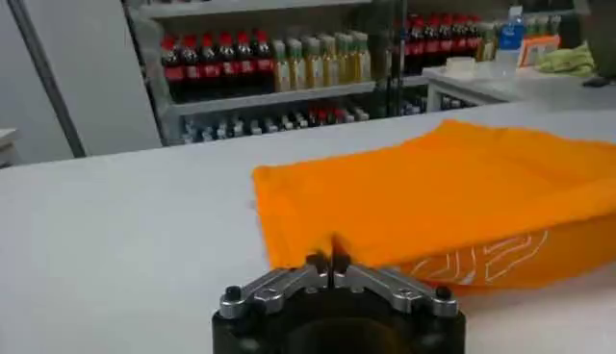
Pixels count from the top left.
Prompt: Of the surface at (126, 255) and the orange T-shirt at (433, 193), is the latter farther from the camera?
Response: Yes.

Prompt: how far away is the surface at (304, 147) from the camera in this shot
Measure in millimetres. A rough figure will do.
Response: Around 599 millimetres.

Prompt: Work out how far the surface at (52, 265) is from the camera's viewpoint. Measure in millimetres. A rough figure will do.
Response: Around 343 millimetres.

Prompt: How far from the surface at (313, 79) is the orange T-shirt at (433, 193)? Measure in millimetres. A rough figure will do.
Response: Around 1059 millimetres.

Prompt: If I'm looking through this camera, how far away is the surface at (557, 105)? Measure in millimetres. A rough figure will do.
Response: Around 732 millimetres.

